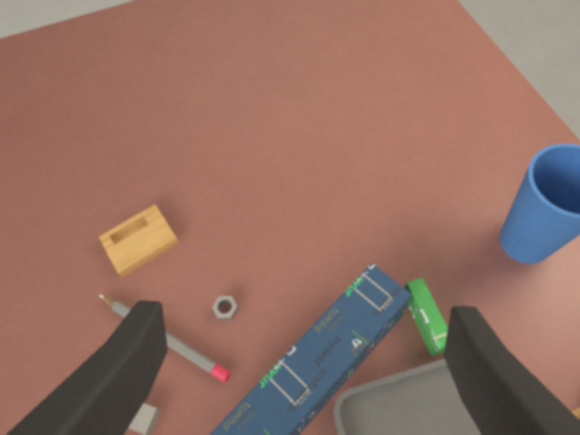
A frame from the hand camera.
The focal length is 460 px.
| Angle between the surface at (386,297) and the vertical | 90° |
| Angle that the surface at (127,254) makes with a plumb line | 90° |
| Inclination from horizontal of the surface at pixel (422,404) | 0° |
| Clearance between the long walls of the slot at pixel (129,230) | 13mm |
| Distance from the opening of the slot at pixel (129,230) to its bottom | 8mm |
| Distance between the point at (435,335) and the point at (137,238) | 283mm |
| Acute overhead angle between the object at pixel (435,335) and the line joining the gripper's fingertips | 70° |
